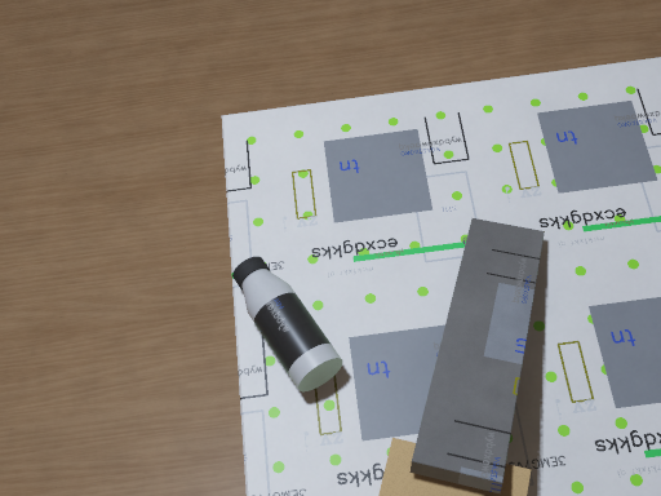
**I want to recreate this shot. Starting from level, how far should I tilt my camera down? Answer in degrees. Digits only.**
61

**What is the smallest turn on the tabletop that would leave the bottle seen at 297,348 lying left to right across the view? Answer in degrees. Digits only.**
57

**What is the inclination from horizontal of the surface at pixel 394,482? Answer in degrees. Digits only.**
0

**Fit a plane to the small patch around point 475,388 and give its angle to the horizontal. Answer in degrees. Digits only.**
17

